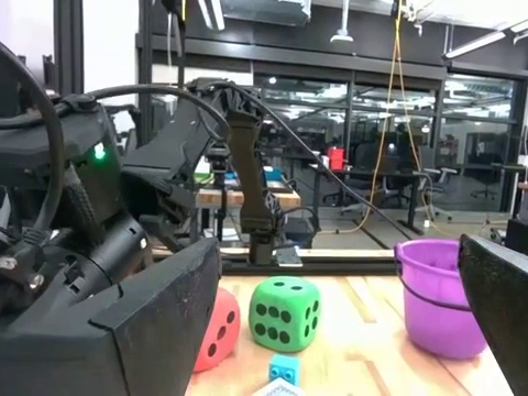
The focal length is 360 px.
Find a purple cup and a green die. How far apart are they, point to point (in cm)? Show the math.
Purple cup: at (441, 297), depth: about 45.1 cm
Green die: at (284, 314), depth: about 46.5 cm
Offset in the image plane: about 20.1 cm
Depth offset = 46.5 - 45.1 = 1.4 cm
Distance = sqrt(offset in the image plane^2 + depth offset^2) = sqrt(20.1^2 + 1.4^2) = 20.1 cm
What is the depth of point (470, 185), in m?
5.146
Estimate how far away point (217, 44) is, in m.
4.313
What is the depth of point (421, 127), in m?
4.922
